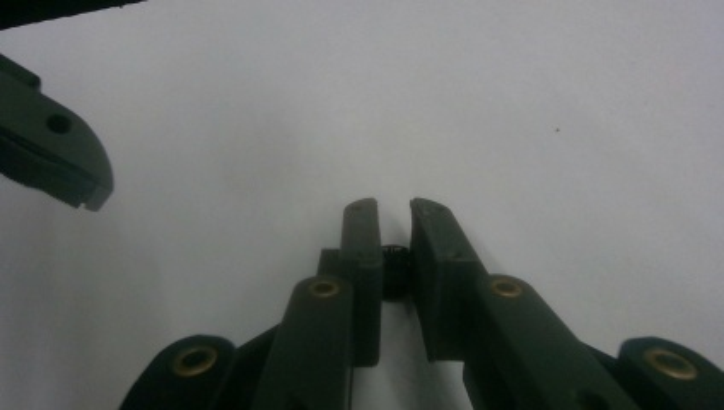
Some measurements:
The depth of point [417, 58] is 0.167 meters.
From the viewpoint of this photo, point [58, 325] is 0.107 meters away.
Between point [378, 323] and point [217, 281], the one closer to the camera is point [378, 323].
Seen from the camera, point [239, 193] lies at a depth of 0.130 meters.
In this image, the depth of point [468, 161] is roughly 0.136 meters.
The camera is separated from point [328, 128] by 0.146 meters.
